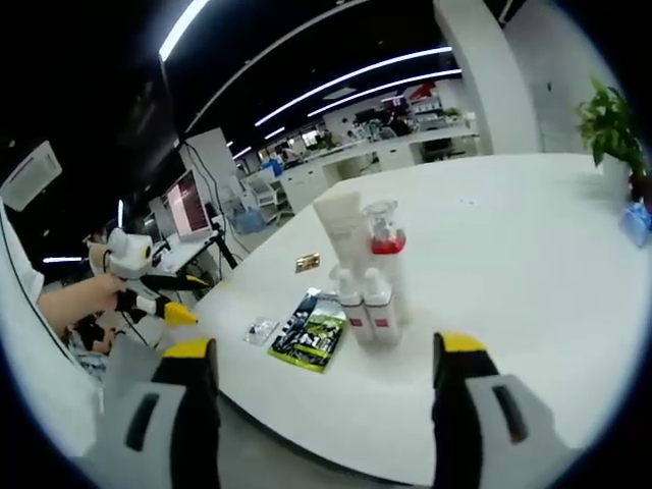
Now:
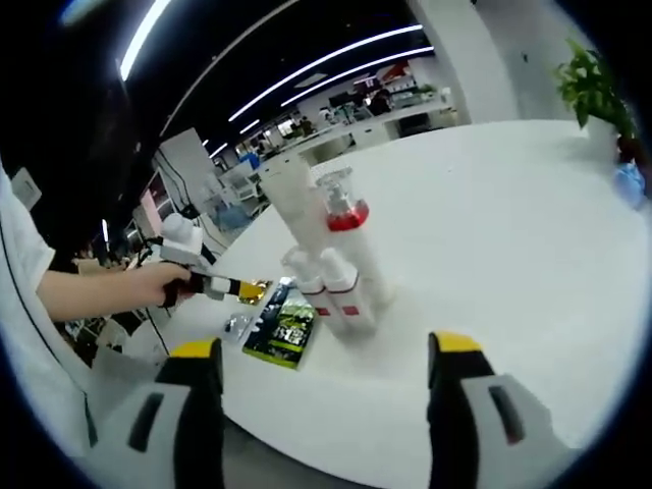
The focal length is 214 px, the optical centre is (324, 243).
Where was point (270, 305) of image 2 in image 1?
[298, 312]
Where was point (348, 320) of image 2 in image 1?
[377, 331]
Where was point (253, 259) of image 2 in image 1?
[278, 267]
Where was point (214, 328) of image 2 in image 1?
[237, 329]
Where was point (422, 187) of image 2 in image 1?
[445, 216]
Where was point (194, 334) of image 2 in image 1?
[210, 333]
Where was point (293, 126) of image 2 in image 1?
[318, 138]
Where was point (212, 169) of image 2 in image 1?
[235, 171]
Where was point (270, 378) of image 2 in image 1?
[295, 379]
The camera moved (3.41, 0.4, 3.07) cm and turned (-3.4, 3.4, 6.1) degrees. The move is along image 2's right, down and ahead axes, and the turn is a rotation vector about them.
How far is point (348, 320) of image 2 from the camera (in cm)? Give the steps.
Match in image 1: (377, 331)
Lens distortion: too large to triangulate
Estimated depth ≈ 21.4 cm
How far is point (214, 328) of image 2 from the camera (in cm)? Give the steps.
Match in image 1: (237, 329)
Lens distortion: too large to triangulate
Estimated depth ≈ 36.1 cm
